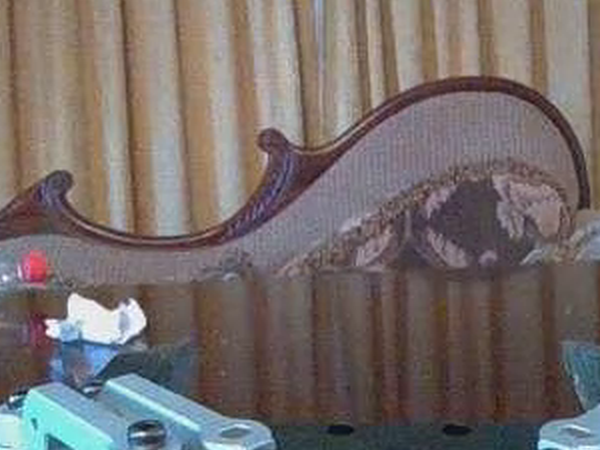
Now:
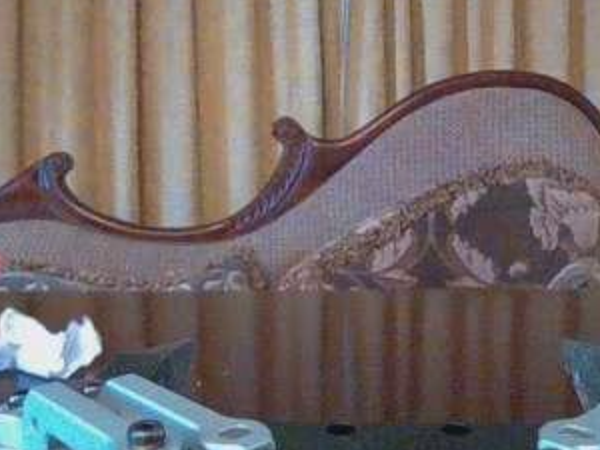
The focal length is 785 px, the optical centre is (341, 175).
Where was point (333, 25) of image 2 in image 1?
[309, 39]
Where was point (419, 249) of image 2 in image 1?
[397, 243]
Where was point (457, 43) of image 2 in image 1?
[426, 52]
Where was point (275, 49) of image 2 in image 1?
[255, 64]
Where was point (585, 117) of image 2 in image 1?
[545, 116]
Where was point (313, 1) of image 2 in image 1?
[289, 17]
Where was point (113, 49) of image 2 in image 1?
[102, 70]
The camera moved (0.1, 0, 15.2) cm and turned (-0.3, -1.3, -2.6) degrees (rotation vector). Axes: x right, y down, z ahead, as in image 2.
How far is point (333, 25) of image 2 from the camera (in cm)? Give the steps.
Match in image 1: (309, 39)
Lens distortion: small
Without the rotation = (309, 39) rotated by (0.3, 1.3, 2.6) degrees = (333, 34)
Shift in y = 34 - 25 = 9 px, too small to triangulate
Estimated depth ~ 237.6 cm
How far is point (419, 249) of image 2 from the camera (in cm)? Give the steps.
Match in image 1: (397, 243)
Lens distortion: small
Without the rotation = (397, 243) rotated by (0.3, 1.3, 2.6) degrees = (412, 242)
Shift in x = 412 - 419 = -7 px, too small to triangulate
Estimated depth ~ 160.6 cm
